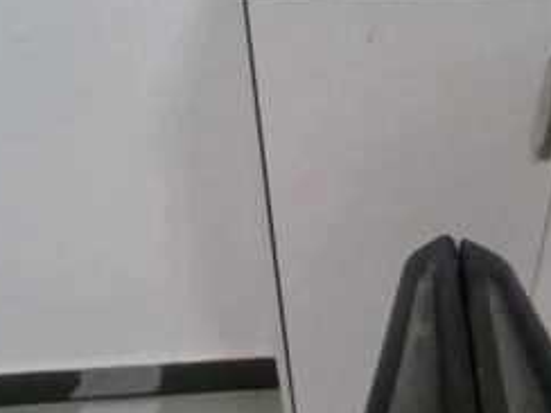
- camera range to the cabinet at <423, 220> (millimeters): 606
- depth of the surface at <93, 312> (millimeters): 1044
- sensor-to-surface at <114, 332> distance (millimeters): 1070
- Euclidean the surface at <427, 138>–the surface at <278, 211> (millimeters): 130
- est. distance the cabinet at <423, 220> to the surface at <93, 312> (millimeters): 587
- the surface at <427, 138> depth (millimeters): 559
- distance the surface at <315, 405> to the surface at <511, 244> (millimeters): 270
